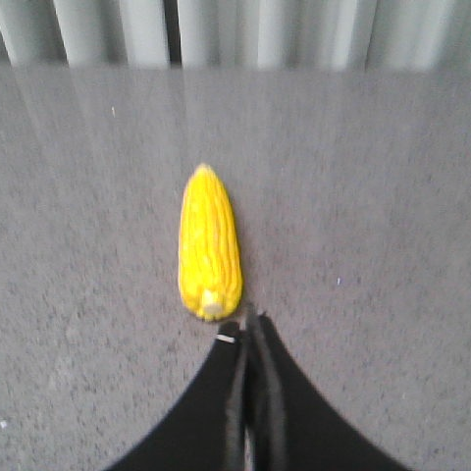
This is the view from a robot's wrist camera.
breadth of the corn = 48 mm
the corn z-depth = 362 mm
